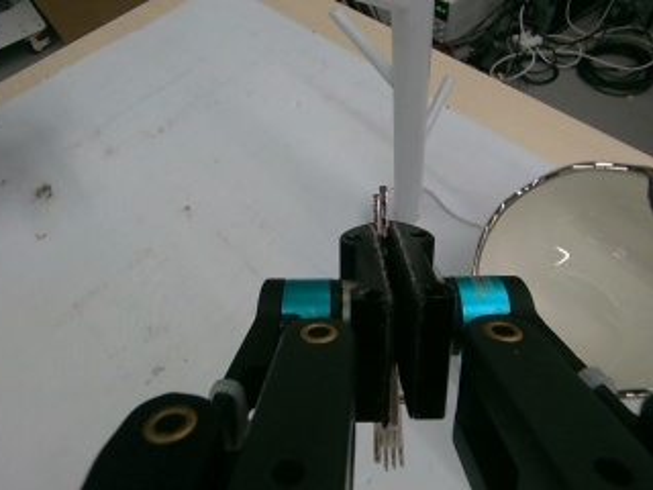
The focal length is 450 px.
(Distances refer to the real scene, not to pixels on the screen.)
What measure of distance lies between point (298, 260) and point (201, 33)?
14.29 inches

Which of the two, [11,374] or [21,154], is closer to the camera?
[11,374]

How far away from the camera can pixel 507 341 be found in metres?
0.067

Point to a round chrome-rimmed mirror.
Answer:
(619, 270)

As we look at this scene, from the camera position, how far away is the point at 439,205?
1.146 ft

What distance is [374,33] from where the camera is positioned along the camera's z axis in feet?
1.692

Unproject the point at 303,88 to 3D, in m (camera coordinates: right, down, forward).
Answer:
(-0.024, -0.165, 0.468)

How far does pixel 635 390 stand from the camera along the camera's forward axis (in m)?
0.195

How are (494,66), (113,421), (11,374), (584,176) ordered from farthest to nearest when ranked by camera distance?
(494,66) > (11,374) > (113,421) > (584,176)

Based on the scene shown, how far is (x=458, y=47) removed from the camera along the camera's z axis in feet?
4.759

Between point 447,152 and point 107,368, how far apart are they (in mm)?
328

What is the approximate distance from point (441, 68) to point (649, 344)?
1.096 ft

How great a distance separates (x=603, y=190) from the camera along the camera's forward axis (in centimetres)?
24.7

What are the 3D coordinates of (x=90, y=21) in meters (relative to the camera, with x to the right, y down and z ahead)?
(-0.945, -0.898, 1.787)

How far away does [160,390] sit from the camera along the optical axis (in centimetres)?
31.7

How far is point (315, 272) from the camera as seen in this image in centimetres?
34.8

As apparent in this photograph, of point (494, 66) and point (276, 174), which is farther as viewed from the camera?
point (494, 66)

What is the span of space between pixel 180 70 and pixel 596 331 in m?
0.491
